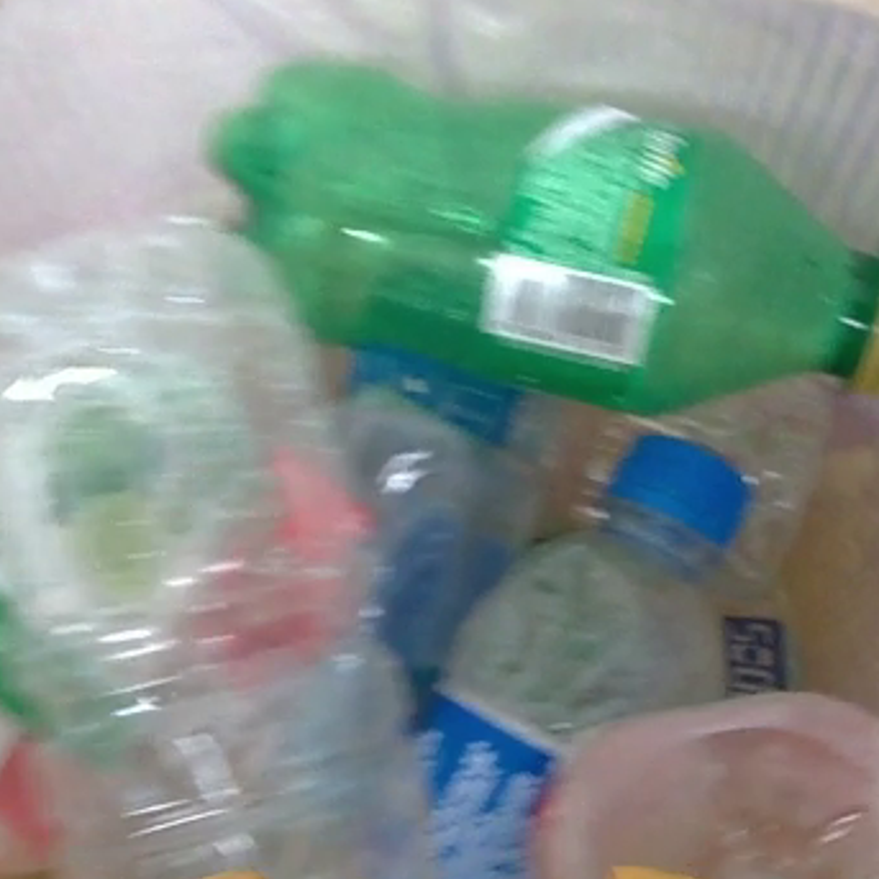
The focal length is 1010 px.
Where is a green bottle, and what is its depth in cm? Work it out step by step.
Position in the image: (606, 257)
Edge pixels: (556, 390), (621, 113)
Size in pixels = √((621 − 556)² + (390 − 113)²) = 285 px
True size ≈ 5.6 cm
Depth = focal length × true size ÷ size in pixels = 1010 × 5.6 ÷ 285 = 19.8 cm
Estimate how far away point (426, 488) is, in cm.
22.5
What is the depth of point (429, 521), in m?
0.22
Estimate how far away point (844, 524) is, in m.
0.25
